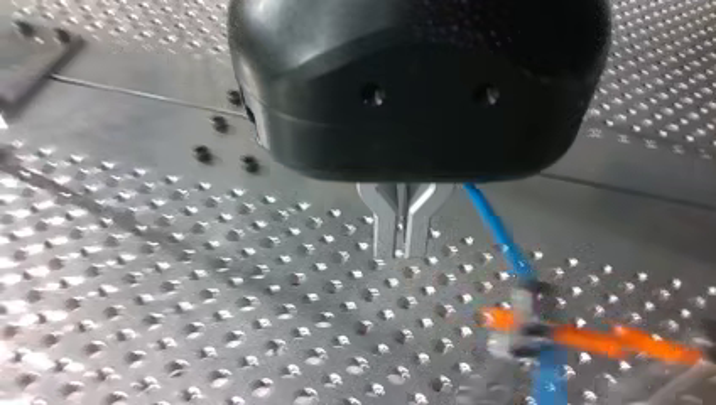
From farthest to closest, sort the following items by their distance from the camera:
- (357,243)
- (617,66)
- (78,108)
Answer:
1. (617,66)
2. (78,108)
3. (357,243)

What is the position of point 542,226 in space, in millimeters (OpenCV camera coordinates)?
(110, 8, 313)

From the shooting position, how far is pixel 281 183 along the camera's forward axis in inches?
12.41

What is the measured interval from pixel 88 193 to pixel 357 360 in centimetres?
18.4

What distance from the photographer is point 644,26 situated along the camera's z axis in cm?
49.1

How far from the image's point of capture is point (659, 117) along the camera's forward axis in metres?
0.40

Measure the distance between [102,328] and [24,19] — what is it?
29.5cm

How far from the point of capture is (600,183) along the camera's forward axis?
34.3 cm

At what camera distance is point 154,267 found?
26.9cm

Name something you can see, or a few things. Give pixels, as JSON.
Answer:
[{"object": "cable", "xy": [505, 238]}]

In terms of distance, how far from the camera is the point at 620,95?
41.1 centimetres

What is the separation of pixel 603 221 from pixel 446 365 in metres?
0.15

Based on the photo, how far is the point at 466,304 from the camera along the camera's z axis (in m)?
0.27

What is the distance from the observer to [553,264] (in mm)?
295

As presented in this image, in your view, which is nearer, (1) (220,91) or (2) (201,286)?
(2) (201,286)

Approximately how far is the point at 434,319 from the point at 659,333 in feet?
0.39

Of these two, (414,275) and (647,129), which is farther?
(647,129)

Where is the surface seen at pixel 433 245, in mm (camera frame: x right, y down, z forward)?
(41, 18, 296)
